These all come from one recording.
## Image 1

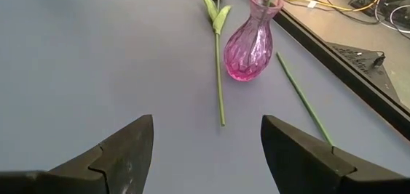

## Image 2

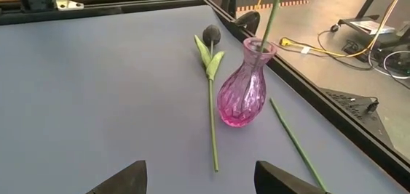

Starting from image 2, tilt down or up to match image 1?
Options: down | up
down
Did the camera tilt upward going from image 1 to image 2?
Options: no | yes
yes
